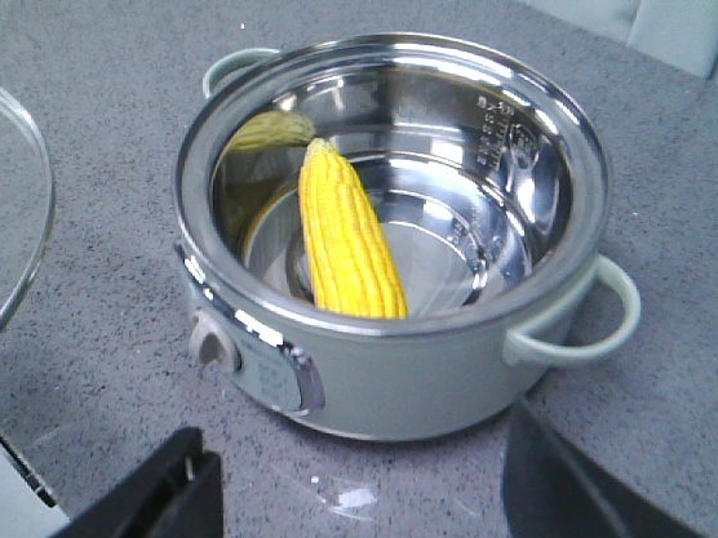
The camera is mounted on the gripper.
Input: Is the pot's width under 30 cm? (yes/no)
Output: yes
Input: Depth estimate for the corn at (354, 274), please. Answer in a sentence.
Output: The corn at (354, 274) sits about 35.2 cm away.
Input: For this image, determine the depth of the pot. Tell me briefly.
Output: 42.9 cm, roughly.
